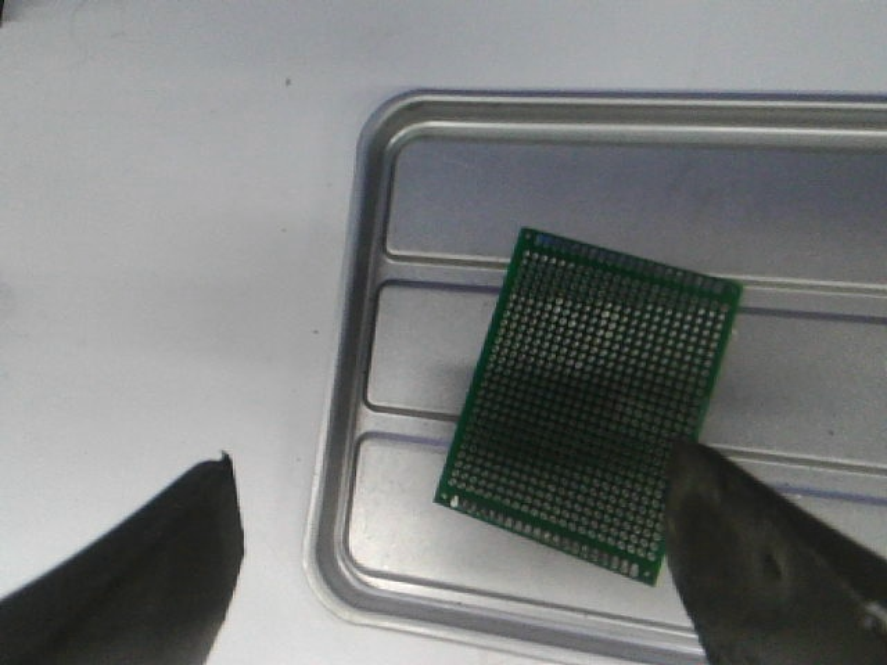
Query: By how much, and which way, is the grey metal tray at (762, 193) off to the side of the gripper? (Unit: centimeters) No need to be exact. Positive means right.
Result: +8
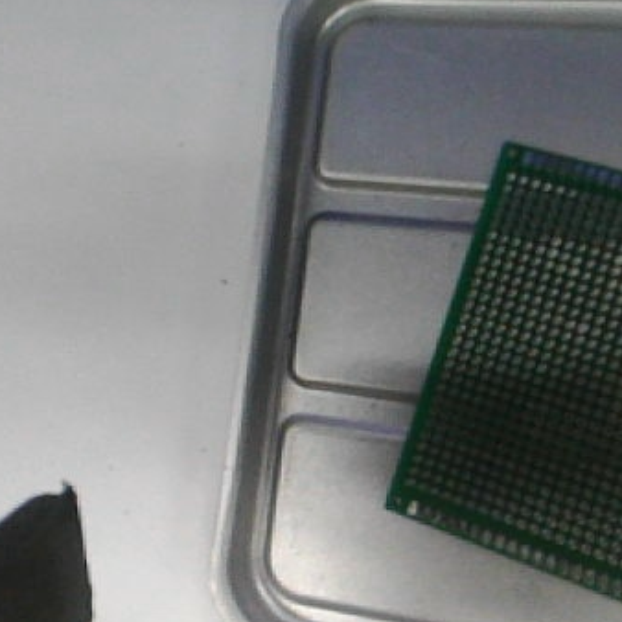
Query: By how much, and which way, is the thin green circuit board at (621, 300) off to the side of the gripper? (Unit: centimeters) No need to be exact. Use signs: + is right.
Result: +5
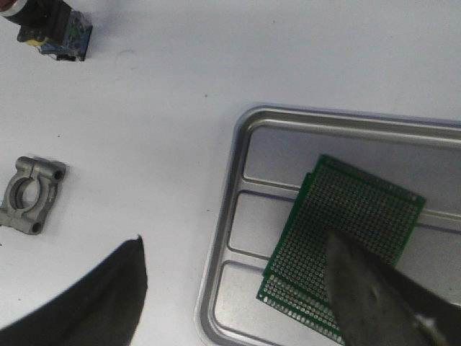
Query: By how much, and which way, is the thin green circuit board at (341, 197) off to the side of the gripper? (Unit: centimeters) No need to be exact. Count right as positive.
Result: +6
